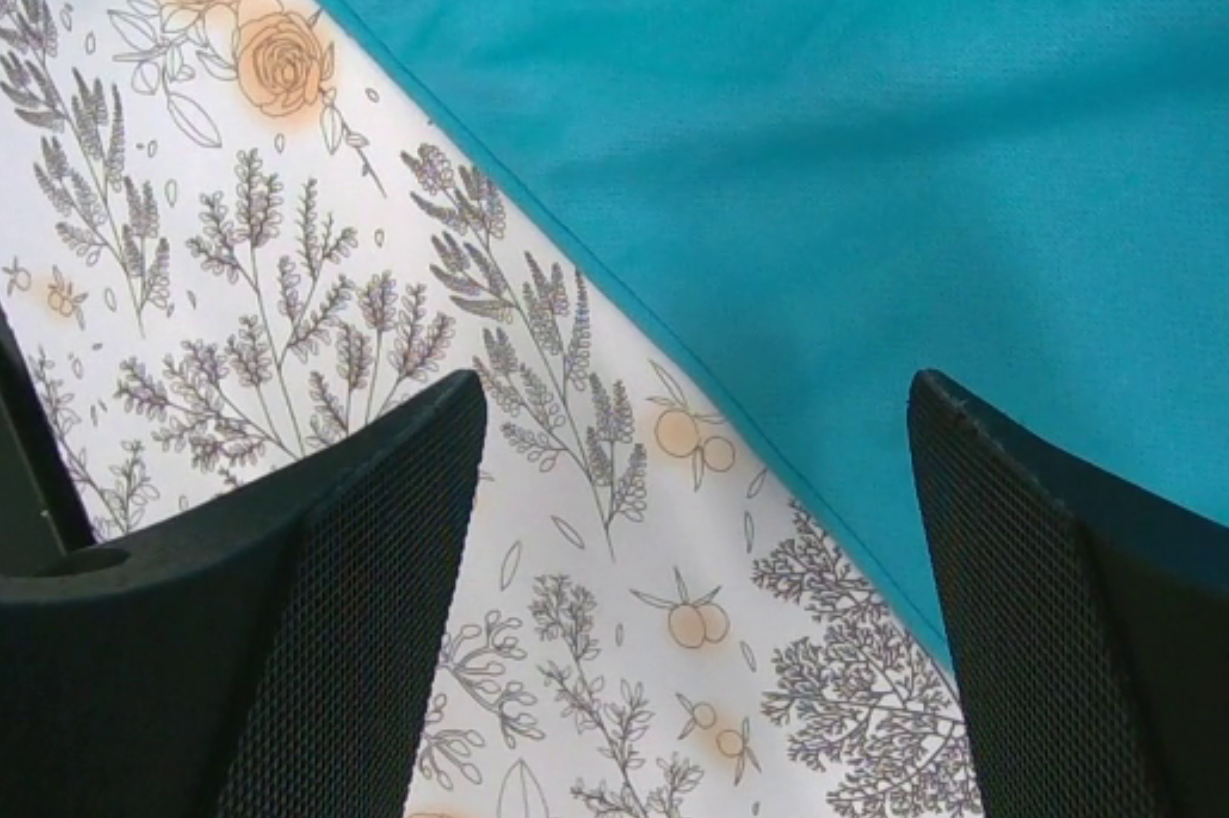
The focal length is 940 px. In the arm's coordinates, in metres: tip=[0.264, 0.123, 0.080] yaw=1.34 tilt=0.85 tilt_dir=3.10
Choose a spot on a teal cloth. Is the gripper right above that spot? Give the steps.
Teal cloth: at (1001, 36)
Spot straight below the gripper: (759, 345)
Offset right in the picture: about 0.050 m
Offset up in the picture: about 0.065 m
Picture right, in the arm's axes = (cos(yaw), sin(yaw)) = (cos(1.34), sin(1.34)) = (0.229, 0.973)
Picture up, in the arm's axes = (-sin(yaw), cos(yaw)) = (-0.973, 0.229)
Move = offset right * picture right + offset up * picture up = 0.050 * (0.229, 0.973) + 0.065 * (-0.973, 0.229) = (-0.052, 0.064) m
Goal = tip + move = (0.264, 0.123) + (-0.052, 0.064) = (0.212, 0.187) m
Distance to move = sqrt((-0.052)^2 + 0.064^2) = 0.082 m
Lined up (within 0.02 m)? 0.082 >= 0.02, so no
